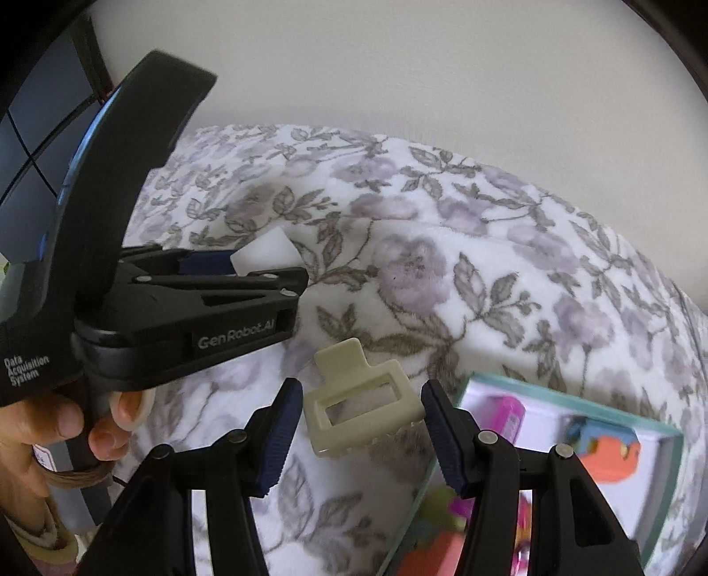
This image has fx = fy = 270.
Out of pixel (198,360) and pixel (302,217), which one is the farther away?
A) pixel (198,360)
B) pixel (302,217)
B)
Depth reading at pixel (352,130)?
A) 0.65 m
B) 0.34 m
C) 0.18 m
D) 0.09 m
B)
Could you work out the distance between pixel (198,360) and pixel (268,503)?
A) 0.08 m
B) 0.21 m
C) 0.33 m
D) 0.13 m
D)
how much further is pixel (289,266) than pixel (256,448) from the cam
A) 0.05 m
B) 0.09 m
B)
Give me the range from the camera to pixel (268,503).
A) 0.08 m
B) 0.05 m
C) 0.14 m
D) 0.03 m
C)
